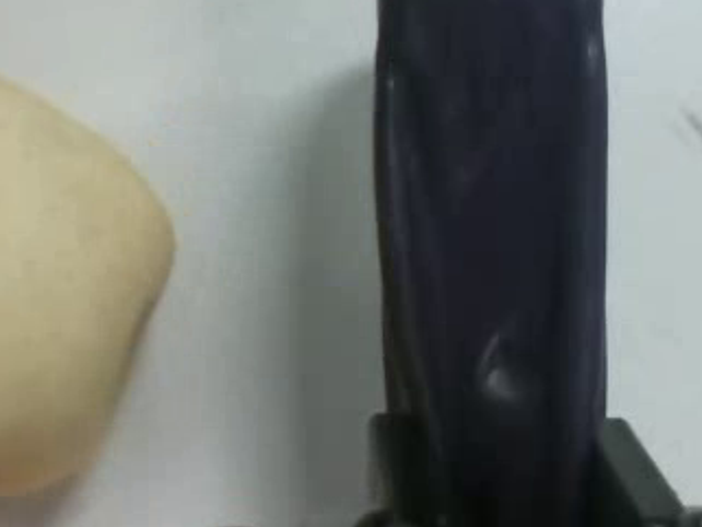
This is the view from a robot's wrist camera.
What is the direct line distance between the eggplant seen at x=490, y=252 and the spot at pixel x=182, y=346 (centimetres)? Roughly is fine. ~9 cm
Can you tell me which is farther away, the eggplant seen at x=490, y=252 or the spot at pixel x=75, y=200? the spot at pixel x=75, y=200
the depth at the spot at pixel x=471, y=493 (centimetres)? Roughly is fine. ~17 cm
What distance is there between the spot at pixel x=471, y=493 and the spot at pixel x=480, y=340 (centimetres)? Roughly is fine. ~2 cm
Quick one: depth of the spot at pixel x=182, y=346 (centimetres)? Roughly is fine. ~25 cm
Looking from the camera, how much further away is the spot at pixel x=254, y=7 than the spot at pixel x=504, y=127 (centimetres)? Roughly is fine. ~9 cm
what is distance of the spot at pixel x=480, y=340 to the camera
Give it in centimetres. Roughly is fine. ~18 cm
